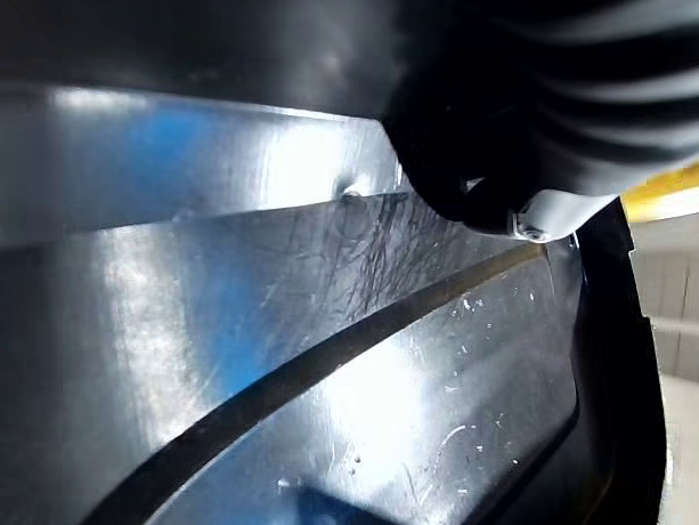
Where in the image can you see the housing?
[331, 329]

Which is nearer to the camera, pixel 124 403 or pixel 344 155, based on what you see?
pixel 124 403

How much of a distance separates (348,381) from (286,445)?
0.065ft

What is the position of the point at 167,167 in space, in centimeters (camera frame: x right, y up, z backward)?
(-3.3, 1.7, -6.4)

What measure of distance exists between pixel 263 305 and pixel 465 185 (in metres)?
0.058

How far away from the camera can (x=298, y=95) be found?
2.79 inches

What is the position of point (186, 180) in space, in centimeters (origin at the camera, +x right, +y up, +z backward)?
(-3.0, 1.5, -6.6)

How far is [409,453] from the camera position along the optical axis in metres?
0.099

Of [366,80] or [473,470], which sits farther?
[473,470]

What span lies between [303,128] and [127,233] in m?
0.041

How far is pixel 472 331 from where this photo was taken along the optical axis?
11.8cm

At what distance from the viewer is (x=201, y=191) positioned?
0.221 ft

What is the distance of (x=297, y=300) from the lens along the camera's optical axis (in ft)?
0.260

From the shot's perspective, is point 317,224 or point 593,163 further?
point 317,224

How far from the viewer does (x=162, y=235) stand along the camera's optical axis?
65mm

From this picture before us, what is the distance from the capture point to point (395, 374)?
95 millimetres

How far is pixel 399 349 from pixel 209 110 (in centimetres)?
7.4

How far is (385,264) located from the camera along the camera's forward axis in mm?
92
